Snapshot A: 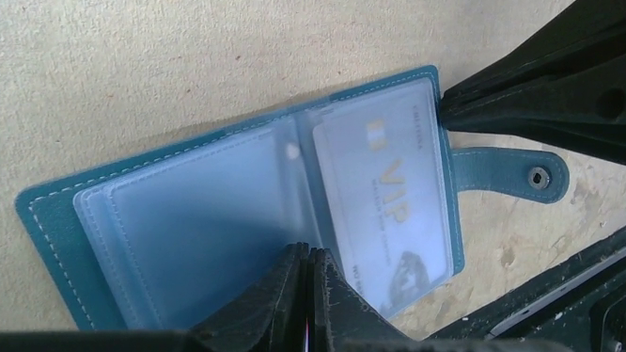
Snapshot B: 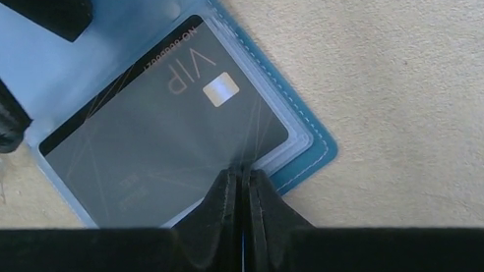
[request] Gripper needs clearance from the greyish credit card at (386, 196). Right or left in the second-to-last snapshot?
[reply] Left
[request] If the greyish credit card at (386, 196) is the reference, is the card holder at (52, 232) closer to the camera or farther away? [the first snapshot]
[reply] Closer
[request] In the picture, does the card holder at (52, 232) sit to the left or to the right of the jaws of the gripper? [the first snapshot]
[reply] Left
